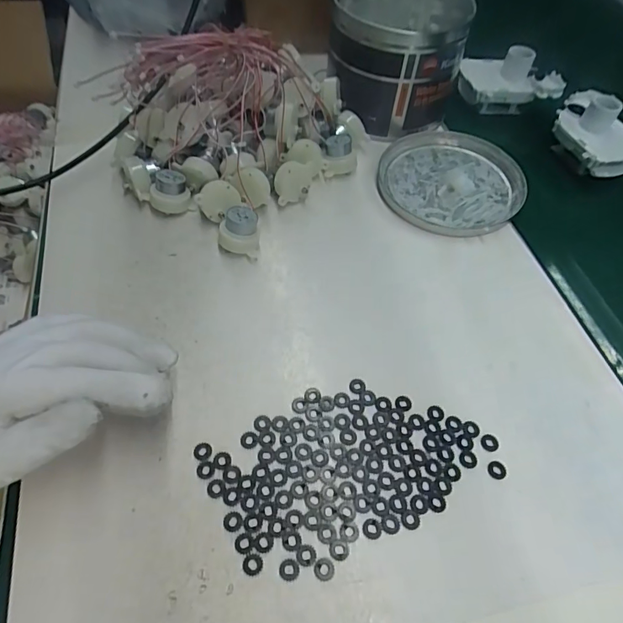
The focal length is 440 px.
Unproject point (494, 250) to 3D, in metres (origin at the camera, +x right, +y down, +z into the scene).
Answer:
(0.151, -0.050, 0.366)

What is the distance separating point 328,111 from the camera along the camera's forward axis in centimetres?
41.0

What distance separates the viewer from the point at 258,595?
226 millimetres

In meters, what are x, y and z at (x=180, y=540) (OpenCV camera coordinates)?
(-0.070, 0.122, 0.236)

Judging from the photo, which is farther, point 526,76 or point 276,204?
point 526,76

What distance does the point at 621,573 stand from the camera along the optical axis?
238 millimetres

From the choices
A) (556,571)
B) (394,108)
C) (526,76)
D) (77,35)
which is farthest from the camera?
(77,35)

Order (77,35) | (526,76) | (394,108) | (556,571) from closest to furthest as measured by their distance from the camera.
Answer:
(556,571), (394,108), (526,76), (77,35)

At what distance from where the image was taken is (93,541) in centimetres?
23.0

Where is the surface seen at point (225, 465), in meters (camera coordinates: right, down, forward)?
(-0.051, 0.091, 0.260)

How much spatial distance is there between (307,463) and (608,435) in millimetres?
193

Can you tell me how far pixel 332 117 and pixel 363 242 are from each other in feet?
0.456

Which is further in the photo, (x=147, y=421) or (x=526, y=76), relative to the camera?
(x=526, y=76)

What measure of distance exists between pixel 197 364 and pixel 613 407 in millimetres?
278

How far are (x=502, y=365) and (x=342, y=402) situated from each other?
11.4 cm

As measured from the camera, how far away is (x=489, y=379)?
0.971 feet

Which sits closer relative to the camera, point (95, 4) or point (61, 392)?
point (61, 392)

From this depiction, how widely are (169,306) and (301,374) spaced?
0.109m

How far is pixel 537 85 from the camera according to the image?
0.461 metres

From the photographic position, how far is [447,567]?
0.235 meters

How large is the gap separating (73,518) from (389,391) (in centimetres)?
19.5

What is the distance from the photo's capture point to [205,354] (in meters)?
0.303

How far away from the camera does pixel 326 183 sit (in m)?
0.407
